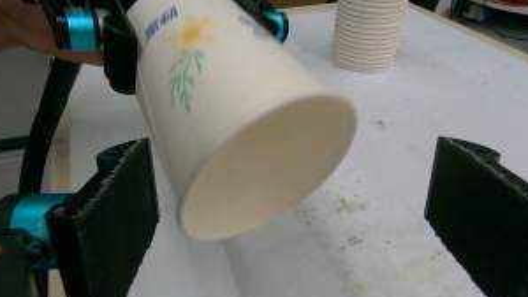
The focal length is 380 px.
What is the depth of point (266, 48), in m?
0.13
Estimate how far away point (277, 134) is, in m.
0.12
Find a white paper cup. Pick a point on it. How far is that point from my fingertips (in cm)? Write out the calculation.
Where the fingertips would meet: at (292, 204), depth ≈ 11.2 cm
White paper cup: at (252, 125), depth ≈ 11.2 cm
Ahead = object depth − fingertip depth = 11.2 − 11.2 = 0.0 cm
Right of the fingertips ≈ -1.2 cm
Down from the fingertips ≈ -2.3 cm
Straight-line distance = √(ahead² + right² + down²) = √(0.0² + (-1.2)² + (-2.3)²) = 2.6 cm
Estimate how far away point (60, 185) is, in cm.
27.5
